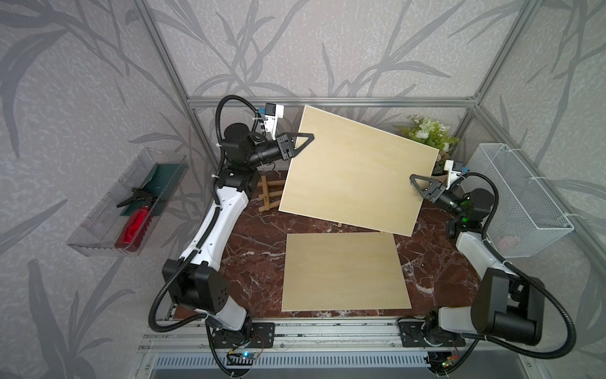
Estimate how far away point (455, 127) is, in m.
1.076
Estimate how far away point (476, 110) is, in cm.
96.6
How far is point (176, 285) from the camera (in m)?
0.425
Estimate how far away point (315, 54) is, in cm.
84.2
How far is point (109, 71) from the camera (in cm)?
63.1
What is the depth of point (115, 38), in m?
0.650
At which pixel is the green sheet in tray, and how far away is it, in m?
(165, 182), 0.687 m
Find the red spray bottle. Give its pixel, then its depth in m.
(130, 235), 0.570 m
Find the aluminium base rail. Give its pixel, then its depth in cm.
(159, 349), 73.7 cm
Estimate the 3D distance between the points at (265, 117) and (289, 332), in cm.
67.9
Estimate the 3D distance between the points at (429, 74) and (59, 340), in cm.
133.2
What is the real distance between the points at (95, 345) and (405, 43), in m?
1.289
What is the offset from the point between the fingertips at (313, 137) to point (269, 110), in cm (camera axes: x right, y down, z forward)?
-11.0, -5.8, -5.0
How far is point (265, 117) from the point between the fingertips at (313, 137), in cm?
13.5
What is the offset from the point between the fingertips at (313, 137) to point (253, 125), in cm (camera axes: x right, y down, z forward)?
-15.4, -2.3, -4.0
